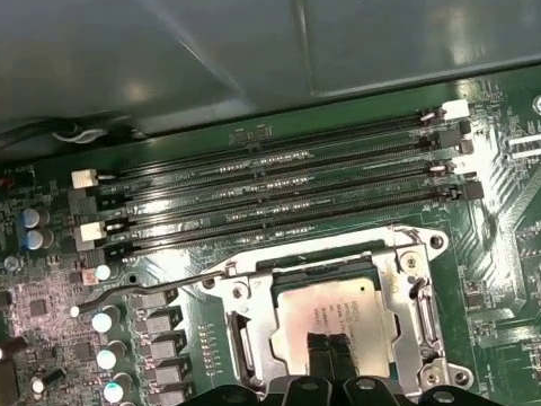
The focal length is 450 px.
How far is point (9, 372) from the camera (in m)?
0.18
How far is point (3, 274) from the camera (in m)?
0.19
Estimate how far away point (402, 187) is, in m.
0.18
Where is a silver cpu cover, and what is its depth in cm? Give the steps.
Location: (362, 285)
Endpoints: (230, 343), (435, 306)
Size in the image = √((435 - 230)² + (343 - 306)²) = 208 px
Actual size ≈ 8.2 cm
Depth = focal length · actual size / size in the image = 450 · 8.2 / 208 = 17.7 cm
